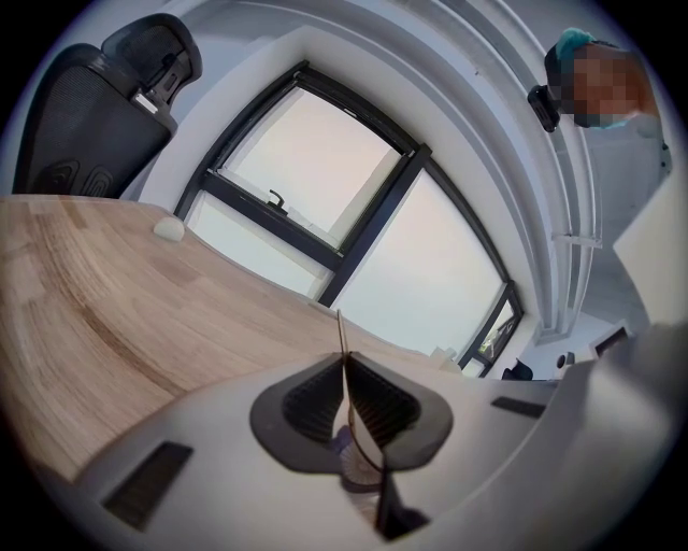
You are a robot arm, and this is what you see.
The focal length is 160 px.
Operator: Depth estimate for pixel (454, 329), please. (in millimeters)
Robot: 1268
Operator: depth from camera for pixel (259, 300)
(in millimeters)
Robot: 325
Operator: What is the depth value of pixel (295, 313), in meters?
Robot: 0.379
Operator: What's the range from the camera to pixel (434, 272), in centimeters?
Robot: 106.3
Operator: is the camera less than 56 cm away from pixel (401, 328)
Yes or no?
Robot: No
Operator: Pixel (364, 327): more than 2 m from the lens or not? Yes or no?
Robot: No
